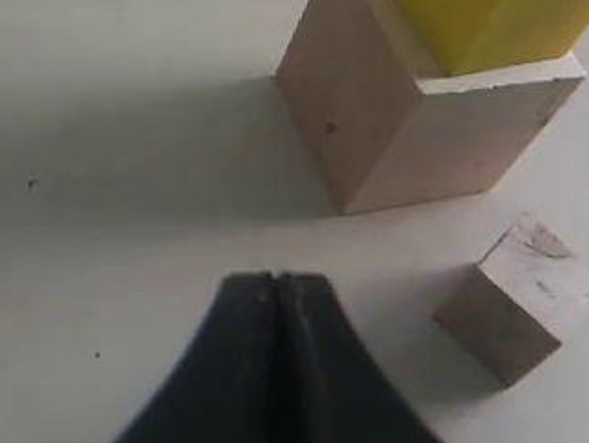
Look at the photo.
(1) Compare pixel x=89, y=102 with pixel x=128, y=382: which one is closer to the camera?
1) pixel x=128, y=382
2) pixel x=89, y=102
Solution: 1
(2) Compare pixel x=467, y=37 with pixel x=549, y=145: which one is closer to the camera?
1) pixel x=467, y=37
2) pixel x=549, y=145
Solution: 1
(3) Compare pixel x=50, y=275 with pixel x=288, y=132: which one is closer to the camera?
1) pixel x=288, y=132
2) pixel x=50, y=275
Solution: 2
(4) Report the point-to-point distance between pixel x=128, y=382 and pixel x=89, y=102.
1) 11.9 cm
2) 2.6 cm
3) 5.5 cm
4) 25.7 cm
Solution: 1
